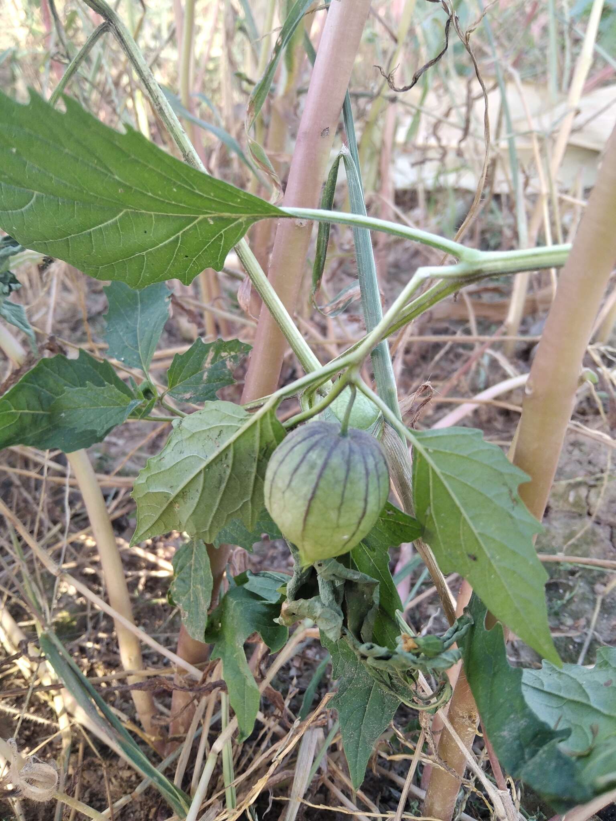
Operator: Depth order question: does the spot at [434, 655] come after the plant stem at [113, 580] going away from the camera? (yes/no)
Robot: No
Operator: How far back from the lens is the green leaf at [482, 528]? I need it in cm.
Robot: 15cm
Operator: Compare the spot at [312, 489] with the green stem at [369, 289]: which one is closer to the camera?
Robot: The spot at [312, 489]
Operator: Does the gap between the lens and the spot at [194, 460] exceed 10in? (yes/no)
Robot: No
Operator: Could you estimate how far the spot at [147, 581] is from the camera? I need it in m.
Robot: 0.34m
